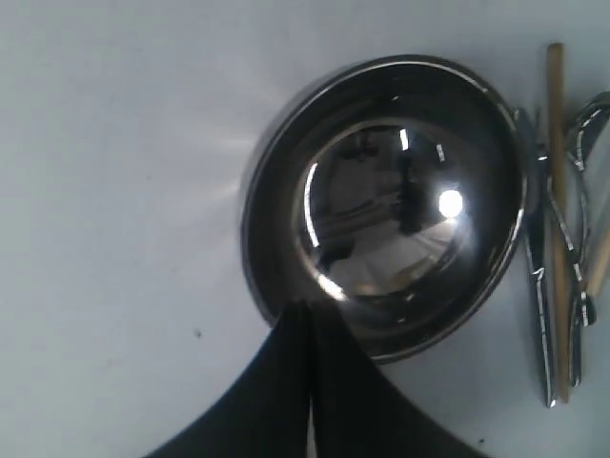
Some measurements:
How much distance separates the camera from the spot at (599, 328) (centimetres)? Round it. About 31 cm.
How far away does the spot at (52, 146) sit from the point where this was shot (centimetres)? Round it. About 20 cm.
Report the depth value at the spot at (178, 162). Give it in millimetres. About 212 mm.
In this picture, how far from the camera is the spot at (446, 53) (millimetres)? About 237 mm.
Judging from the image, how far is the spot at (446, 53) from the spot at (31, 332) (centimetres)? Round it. About 23 cm.
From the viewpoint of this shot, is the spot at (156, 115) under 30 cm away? Yes.
